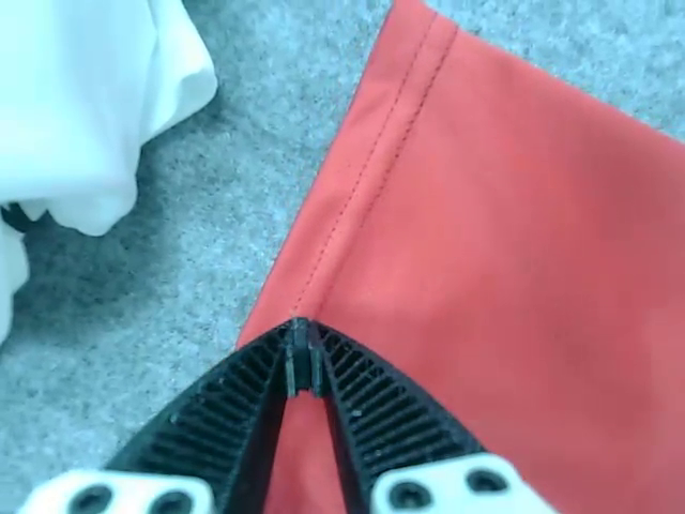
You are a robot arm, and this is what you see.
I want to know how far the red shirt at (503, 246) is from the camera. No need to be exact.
Around 14 cm.

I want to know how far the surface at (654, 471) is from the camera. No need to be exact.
Around 14 cm.

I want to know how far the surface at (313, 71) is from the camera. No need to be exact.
Around 14 cm.

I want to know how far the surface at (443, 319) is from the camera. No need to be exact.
Around 14 cm.

